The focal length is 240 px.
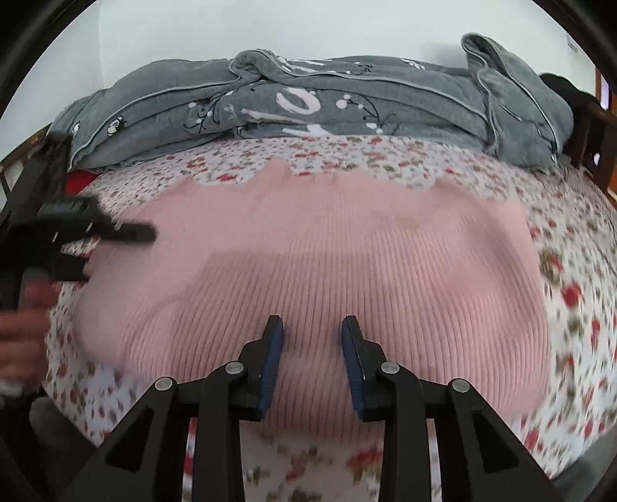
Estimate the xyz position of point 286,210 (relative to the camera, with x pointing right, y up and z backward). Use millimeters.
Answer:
(-22, 44, -198)

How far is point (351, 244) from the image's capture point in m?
0.160

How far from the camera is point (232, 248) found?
0.539 feet

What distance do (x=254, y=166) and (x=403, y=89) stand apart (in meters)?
0.351

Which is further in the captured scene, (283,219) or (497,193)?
(497,193)

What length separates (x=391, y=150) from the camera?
1.276ft

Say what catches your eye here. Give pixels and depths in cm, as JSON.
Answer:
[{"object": "crumpled grey duvet", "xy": [309, 104], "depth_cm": 42.3}]

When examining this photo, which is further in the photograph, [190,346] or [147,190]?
[147,190]

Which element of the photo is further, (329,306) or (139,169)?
(139,169)

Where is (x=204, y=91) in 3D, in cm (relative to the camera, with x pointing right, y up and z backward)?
(-26.2, 41.5, -42.1)

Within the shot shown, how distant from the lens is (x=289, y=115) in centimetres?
43.7

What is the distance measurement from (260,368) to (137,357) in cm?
9.6

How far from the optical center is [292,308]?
0.419 feet

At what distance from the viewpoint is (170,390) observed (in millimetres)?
59

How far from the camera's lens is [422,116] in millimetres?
410

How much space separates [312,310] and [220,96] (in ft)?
1.816

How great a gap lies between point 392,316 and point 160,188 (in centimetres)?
41.8

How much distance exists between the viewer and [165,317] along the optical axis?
123mm
